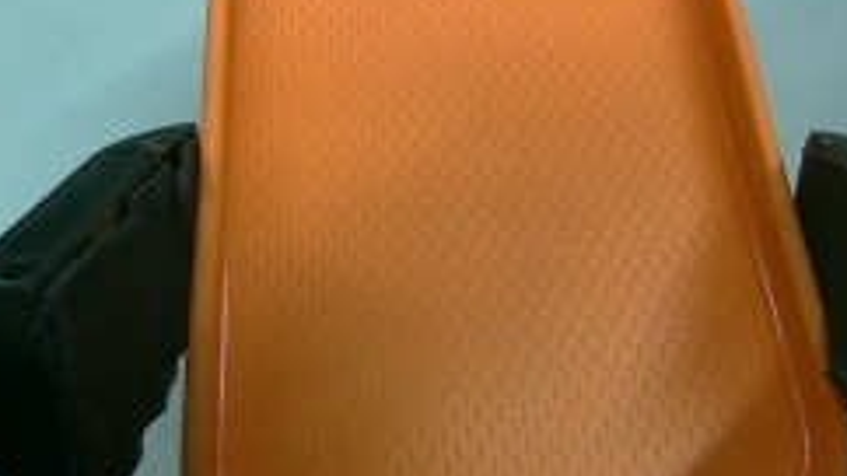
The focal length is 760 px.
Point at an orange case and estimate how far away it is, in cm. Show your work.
Position in the image: (505, 323)
Opposite edges: (204, 145), (775, 145)
Size in the image = 775 - 204 = 571 px
Physical size ≈ 6.9 cm
Depth = focal length · physical size / size in the image = 760 · 6.9 / 571 = 9.2 cm
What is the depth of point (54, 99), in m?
0.239
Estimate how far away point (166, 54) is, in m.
0.246
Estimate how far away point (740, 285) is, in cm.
9.4
